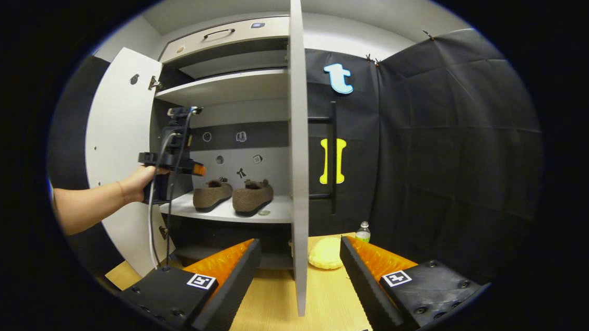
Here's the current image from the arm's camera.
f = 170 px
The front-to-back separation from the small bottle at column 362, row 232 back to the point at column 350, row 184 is 49.1 cm.
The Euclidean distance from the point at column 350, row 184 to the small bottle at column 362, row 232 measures 53.2 cm.
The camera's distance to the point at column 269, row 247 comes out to 55.9 cm.
